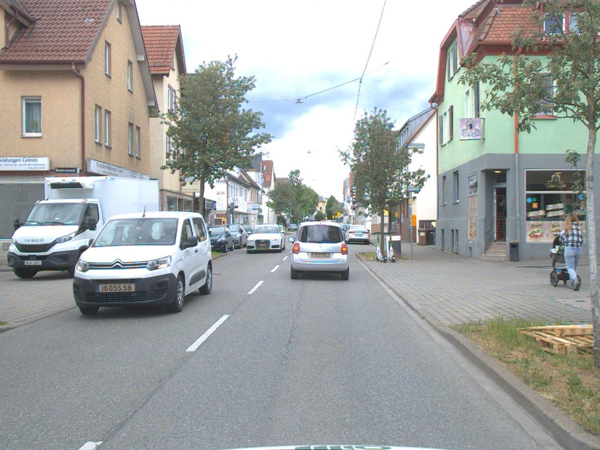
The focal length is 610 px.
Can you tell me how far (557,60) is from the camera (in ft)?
21.3

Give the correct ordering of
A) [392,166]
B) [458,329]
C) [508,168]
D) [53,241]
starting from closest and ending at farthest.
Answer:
1. [458,329]
2. [53,241]
3. [508,168]
4. [392,166]

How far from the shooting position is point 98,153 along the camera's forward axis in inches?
1007

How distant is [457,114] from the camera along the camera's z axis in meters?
28.6

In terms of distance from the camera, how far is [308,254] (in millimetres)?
16255

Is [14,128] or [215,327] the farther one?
[14,128]

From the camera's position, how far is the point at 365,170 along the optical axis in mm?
27770

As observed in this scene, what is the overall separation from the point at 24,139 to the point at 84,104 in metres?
2.66

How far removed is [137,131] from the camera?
102 feet

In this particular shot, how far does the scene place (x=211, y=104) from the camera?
93.4 feet

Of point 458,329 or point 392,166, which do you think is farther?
point 392,166

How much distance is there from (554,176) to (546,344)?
17.7 m

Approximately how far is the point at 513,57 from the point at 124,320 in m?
7.10

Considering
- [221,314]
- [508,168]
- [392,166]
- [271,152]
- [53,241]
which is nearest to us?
[221,314]

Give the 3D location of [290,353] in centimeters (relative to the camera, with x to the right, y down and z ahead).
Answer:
(-11, 148, 735)

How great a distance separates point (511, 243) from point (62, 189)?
16.2 m

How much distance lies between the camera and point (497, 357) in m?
6.65

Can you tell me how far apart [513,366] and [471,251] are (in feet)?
66.4

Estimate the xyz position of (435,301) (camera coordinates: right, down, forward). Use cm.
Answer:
(276, 147, 1225)

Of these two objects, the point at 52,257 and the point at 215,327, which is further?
the point at 52,257

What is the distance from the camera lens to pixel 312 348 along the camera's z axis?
24.8 ft

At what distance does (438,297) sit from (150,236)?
643 centimetres

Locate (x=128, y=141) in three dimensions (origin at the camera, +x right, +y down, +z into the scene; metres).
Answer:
(-8.31, -3.87, 29.53)
